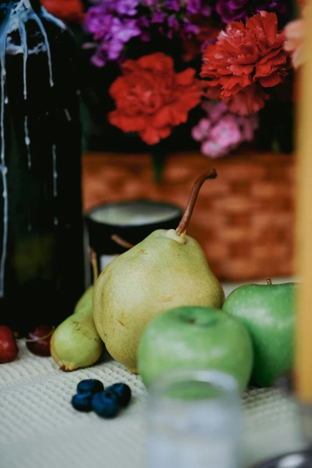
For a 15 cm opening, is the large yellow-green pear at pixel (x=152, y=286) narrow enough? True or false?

True.

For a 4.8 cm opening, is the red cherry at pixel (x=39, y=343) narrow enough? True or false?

True.

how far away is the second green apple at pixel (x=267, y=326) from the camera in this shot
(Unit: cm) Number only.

52.2

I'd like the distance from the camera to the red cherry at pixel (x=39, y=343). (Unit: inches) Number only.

24.6

